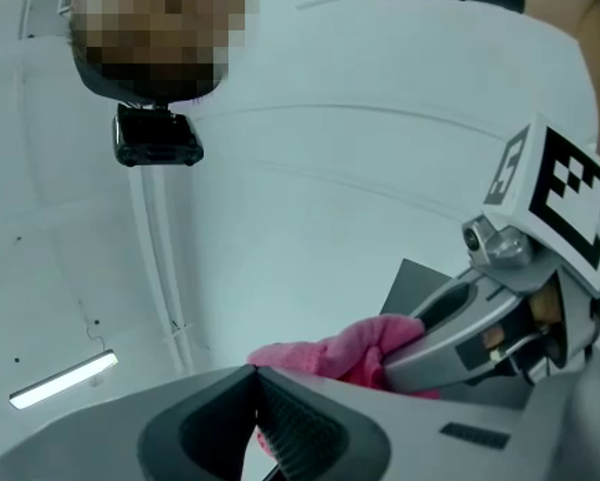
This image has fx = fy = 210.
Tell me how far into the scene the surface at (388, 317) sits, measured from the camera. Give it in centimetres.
Around 14.2 cm
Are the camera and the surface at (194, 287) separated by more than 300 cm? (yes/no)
No
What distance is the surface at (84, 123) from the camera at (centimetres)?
Around 104.1 cm
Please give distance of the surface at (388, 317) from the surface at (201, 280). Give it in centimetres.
Around 206.3 cm
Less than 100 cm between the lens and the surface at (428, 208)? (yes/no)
Yes
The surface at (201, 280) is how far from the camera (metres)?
Around 1.889 m
